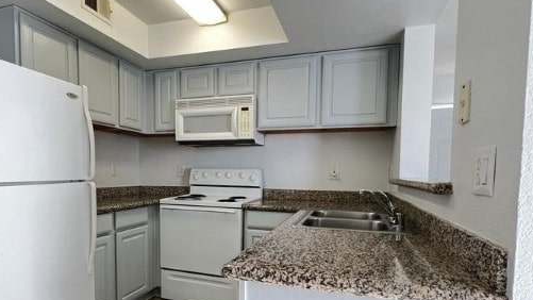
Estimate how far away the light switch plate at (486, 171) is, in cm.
84.5
